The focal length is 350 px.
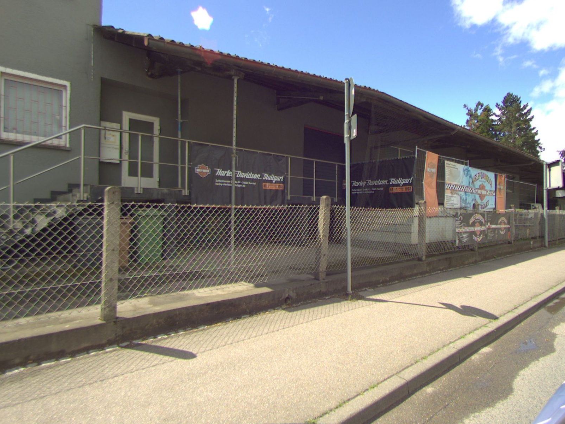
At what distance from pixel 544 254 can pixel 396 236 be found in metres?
5.11

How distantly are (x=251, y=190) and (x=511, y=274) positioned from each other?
6.19 metres

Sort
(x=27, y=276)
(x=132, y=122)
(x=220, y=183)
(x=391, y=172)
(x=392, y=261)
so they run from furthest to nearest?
1. (x=132, y=122)
2. (x=391, y=172)
3. (x=220, y=183)
4. (x=392, y=261)
5. (x=27, y=276)

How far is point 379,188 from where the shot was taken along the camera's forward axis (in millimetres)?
10058

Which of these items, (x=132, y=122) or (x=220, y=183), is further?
(x=132, y=122)

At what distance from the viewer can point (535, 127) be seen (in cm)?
5895

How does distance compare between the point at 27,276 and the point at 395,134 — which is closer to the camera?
the point at 27,276

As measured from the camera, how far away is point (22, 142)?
7.25m

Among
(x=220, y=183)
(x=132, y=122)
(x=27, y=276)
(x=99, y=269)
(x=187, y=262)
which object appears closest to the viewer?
(x=27, y=276)

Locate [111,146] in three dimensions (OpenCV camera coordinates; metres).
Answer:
(-4.17, -1.55, 8.69)

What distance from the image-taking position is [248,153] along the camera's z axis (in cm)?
879

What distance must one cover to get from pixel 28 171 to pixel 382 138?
12696mm

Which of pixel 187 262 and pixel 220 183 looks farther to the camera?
pixel 220 183

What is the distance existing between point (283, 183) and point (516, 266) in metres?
6.19

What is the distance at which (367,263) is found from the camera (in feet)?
24.8

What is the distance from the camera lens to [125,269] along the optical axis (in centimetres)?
641

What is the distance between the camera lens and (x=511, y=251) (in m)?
11.0

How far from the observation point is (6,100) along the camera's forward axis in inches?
289

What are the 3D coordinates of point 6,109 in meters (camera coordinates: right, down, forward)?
(-5.61, -2.01, 7.31)

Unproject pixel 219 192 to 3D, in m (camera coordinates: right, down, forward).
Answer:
(-1.48, -0.44, 8.27)

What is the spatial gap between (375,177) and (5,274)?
8.55 m

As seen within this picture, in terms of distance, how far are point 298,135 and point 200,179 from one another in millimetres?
5151

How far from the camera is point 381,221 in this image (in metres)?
10.1
